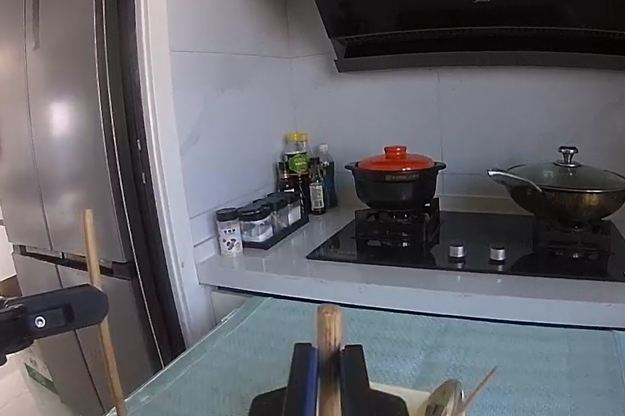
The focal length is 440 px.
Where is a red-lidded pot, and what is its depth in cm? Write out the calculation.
Pixel: (397, 179)
Edges: (357, 195), (439, 162)
Size in pixels = √((439 - 357)² + (195 - 162)²) = 88 px
Physical size ≈ 21.7 cm
Distance from the camera = focal length · physical size / size in pixels = 440 · 21.7 / 88 = 108.5 cm
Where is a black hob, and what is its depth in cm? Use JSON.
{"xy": [544, 256], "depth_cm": 87.2}
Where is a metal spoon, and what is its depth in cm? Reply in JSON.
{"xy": [440, 407], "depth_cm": 38.8}
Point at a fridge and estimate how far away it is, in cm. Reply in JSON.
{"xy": [61, 163], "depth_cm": 106.0}
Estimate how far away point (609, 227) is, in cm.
83.4
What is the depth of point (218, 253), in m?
1.065
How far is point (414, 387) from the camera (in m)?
0.610
